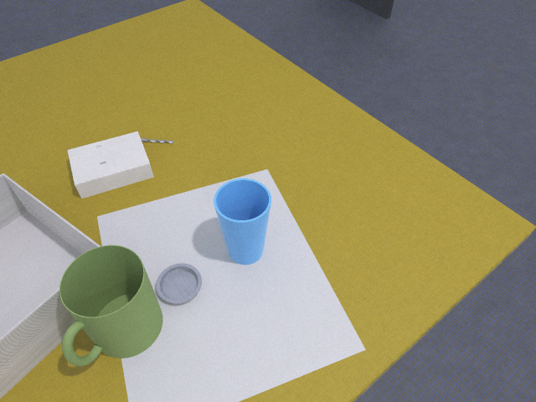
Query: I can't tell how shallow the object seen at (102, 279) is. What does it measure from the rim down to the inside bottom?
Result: Around 4.2 in
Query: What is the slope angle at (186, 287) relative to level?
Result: Around 0°
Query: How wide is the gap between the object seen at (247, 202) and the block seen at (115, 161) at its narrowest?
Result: Around 7.0 in
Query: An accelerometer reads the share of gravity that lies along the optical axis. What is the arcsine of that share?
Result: Around 50°
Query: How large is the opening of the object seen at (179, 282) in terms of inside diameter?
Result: Around 1.9 in
